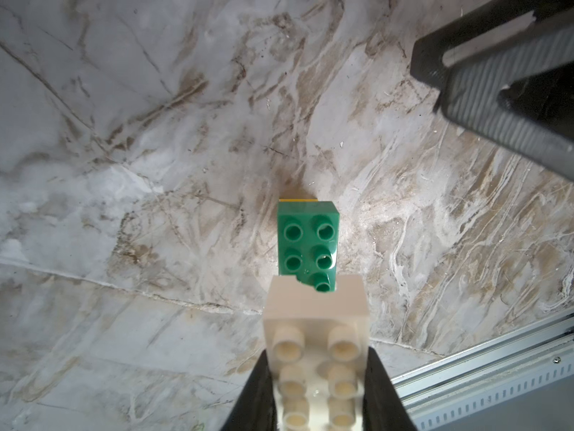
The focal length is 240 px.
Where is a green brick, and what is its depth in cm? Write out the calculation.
Pixel: (307, 220)
Endpoints: (278, 245), (336, 246)
Apparent size = sqrt((336 - 278)^2 + (246 - 245)^2) = 58 px
Actual size ≈ 3.1 cm
Distance = focal length * actual size / apparent size = 240 * 3.1 / 58 = 12.8 cm
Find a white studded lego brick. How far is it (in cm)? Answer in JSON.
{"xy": [315, 324], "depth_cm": 6.9}
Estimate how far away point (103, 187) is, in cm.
17.3
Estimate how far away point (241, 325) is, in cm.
23.4
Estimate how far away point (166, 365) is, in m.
0.24
